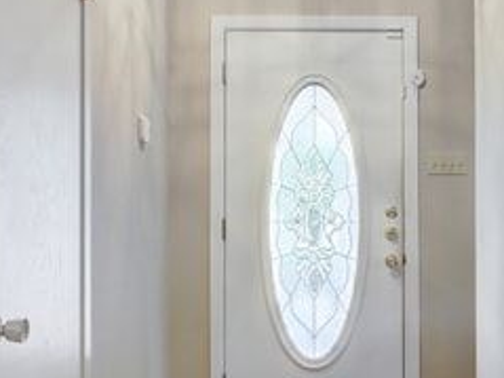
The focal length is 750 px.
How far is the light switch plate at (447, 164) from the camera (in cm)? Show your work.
Opposite edges: (424, 164), (469, 164)
Actual span ≈ 22.3 cm
Span in pixels = 469 − 424 = 45 px
Depth = focal length × actual span ÷ span in pixels = 750 × 22.3 ÷ 45 = 371.7 cm
